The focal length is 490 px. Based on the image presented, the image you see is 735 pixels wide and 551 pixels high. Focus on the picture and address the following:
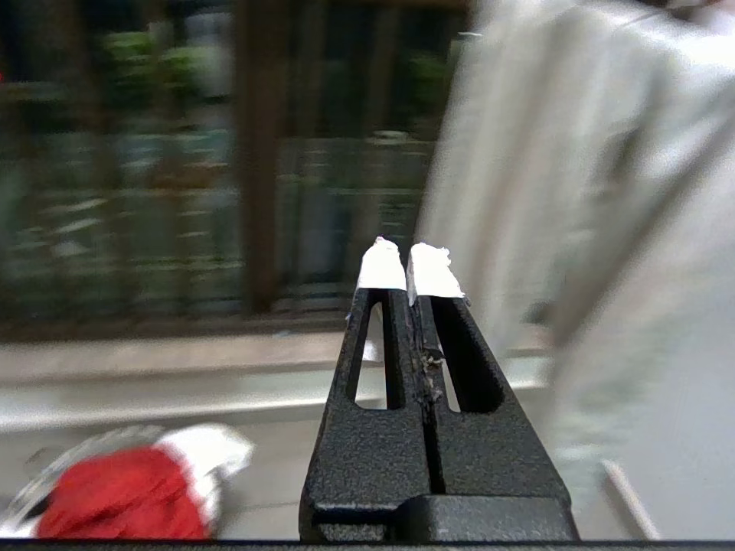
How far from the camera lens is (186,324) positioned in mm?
1234

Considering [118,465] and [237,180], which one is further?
[237,180]

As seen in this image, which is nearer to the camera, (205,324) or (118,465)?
(118,465)

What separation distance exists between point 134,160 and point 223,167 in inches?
6.94

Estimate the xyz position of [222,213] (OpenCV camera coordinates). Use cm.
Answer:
(-32.4, -13.9, 110.4)

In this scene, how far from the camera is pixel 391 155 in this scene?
109.2cm

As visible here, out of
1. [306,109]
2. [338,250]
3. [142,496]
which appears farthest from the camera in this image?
[338,250]

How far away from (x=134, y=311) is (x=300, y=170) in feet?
1.83

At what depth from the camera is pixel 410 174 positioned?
112.5cm

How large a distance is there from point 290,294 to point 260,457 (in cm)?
44.1

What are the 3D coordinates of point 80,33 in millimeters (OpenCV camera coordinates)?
(-492, -415, 836)

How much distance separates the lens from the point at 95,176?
1.00 m

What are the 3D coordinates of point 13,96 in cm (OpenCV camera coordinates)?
(-64.0, -32.4, 88.0)

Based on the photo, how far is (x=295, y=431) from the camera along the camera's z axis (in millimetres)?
1372

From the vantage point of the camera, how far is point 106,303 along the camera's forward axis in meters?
1.19

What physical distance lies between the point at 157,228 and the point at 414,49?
66.7 centimetres

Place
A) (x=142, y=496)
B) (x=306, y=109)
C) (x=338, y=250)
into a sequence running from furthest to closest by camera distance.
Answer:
(x=338, y=250), (x=306, y=109), (x=142, y=496)

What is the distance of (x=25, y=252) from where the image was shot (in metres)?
1.07

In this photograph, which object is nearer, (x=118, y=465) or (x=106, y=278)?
(x=118, y=465)

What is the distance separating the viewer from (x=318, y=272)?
49.29 inches

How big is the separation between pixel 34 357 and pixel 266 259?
1.934ft

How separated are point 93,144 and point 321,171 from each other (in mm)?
455

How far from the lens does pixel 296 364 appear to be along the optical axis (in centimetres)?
122.1
